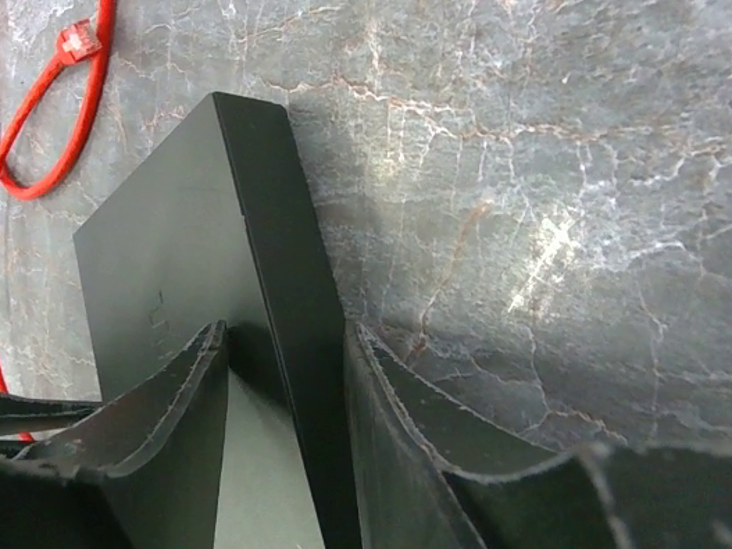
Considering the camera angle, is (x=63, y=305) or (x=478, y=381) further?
(x=63, y=305)

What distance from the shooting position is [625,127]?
11.1 cm

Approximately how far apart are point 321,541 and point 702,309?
8.7cm

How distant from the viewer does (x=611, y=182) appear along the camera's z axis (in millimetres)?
114

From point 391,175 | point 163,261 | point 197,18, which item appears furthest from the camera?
point 197,18

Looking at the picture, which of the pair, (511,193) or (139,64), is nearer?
(511,193)

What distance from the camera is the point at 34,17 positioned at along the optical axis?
0.971 ft

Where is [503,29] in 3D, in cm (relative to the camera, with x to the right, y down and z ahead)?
(2.8, -5.0, 12.5)

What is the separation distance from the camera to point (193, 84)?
199mm

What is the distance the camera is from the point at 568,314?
11.9 centimetres

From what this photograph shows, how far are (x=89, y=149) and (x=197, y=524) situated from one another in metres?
0.21

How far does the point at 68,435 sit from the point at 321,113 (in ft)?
0.36

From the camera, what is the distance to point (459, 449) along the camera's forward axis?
0.247 ft

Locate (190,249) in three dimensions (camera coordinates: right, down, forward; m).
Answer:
(-0.047, -0.007, 0.158)

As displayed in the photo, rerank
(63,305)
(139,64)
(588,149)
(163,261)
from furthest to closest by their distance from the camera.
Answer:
1. (63,305)
2. (139,64)
3. (163,261)
4. (588,149)

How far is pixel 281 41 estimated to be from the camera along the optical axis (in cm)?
17.0

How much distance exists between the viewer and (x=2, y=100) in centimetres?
33.4

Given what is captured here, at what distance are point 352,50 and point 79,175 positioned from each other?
17.1 cm

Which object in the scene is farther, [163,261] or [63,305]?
[63,305]

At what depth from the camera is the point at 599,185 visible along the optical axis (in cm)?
11.5

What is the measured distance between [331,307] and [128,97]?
0.463ft

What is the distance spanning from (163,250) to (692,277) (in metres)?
0.13

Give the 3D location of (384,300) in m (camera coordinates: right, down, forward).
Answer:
(0.004, 0.006, 0.149)
